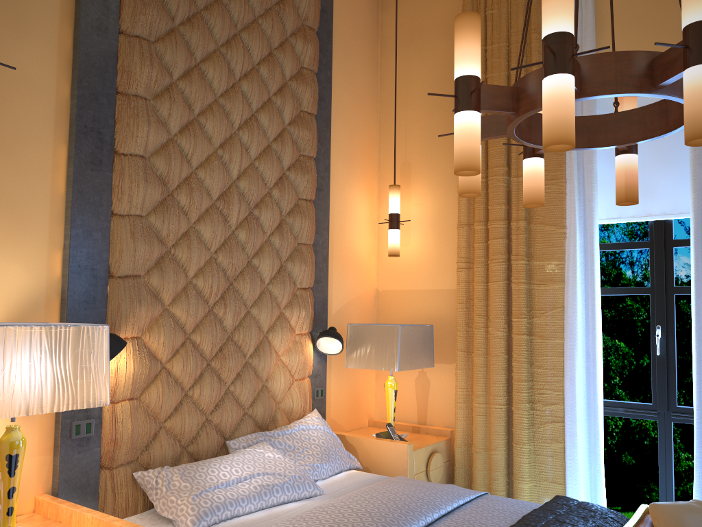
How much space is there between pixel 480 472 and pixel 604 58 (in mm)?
2927

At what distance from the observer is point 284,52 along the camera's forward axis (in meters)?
3.84

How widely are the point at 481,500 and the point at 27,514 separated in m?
2.11

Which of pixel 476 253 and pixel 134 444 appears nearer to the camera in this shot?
pixel 134 444

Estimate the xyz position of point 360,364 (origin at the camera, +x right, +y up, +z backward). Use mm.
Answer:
(66, -585, -4023)

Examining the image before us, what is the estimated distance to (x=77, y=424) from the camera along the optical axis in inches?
105

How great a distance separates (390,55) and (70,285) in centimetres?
326

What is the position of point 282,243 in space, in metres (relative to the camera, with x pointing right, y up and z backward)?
(-0.43, 0.20, -3.77)

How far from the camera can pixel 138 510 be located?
9.42 feet

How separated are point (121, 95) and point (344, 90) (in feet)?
6.61

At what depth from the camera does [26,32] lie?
260 cm

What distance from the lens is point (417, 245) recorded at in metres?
4.64

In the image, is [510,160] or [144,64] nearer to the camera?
[144,64]

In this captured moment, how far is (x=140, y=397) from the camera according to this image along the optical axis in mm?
2939

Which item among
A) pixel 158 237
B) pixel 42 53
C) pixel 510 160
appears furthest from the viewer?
pixel 510 160

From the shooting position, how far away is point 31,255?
2590mm

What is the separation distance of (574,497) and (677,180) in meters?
2.08

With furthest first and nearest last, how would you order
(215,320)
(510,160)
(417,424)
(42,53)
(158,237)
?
(417,424) → (510,160) → (215,320) → (158,237) → (42,53)

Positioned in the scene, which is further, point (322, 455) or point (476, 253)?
point (476, 253)

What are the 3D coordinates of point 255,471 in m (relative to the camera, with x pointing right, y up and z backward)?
(-0.48, -0.97, -3.03)

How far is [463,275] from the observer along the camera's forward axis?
4199 mm

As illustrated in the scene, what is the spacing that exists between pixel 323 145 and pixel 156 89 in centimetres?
140

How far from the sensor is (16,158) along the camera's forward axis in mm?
2548
